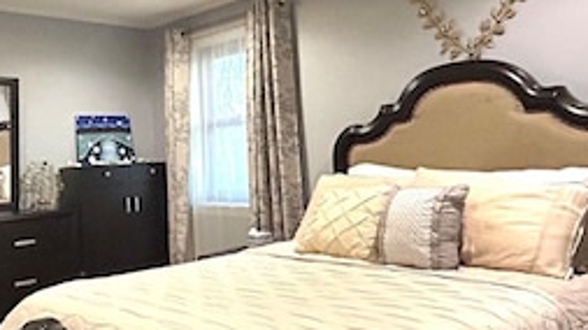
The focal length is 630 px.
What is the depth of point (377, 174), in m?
3.094
